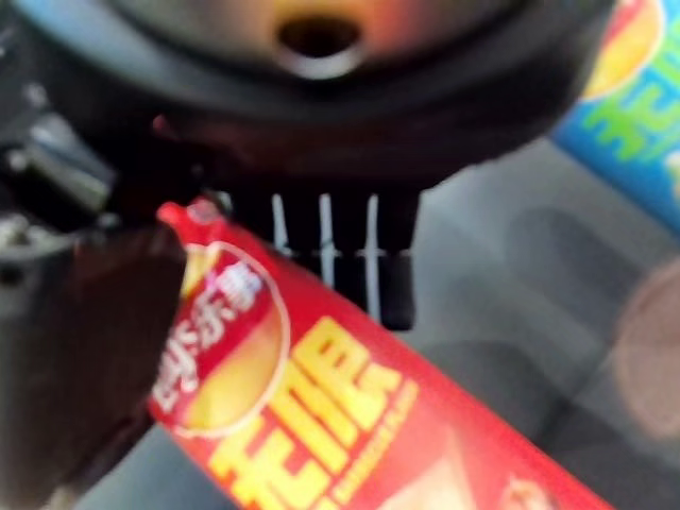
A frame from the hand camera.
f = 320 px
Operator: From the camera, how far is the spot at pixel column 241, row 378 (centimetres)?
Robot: 9.0 cm
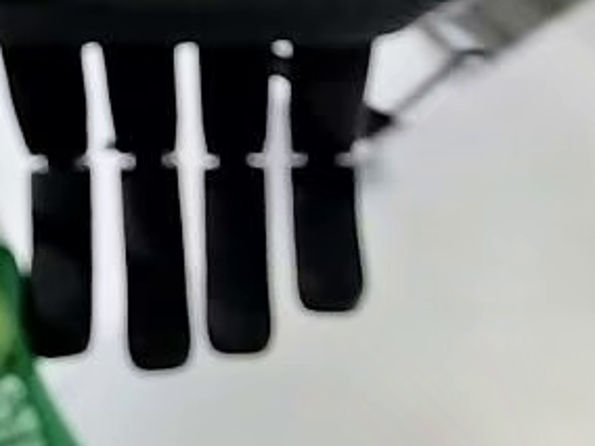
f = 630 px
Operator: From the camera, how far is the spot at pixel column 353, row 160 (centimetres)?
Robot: 11.2 cm
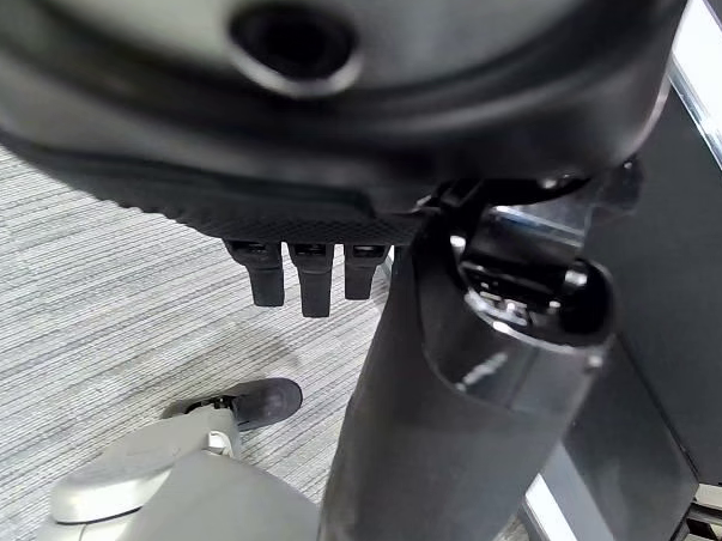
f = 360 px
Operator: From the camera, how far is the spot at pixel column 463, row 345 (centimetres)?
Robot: 6.4 cm
